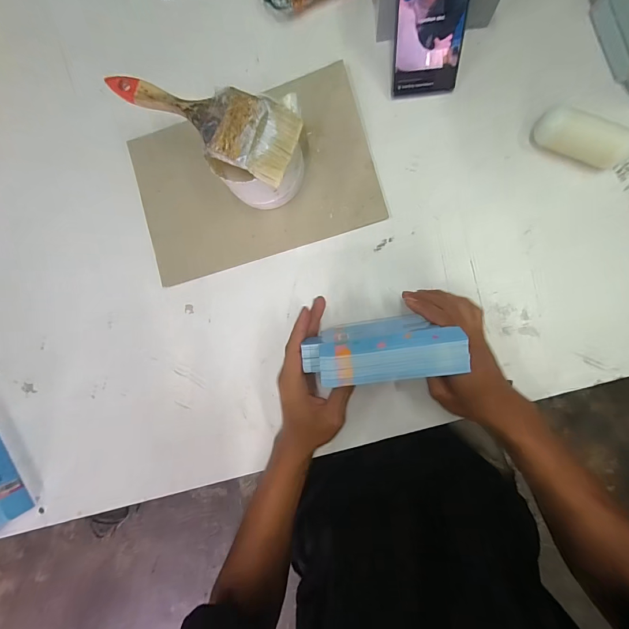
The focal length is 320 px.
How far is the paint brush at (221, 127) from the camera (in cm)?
33.6
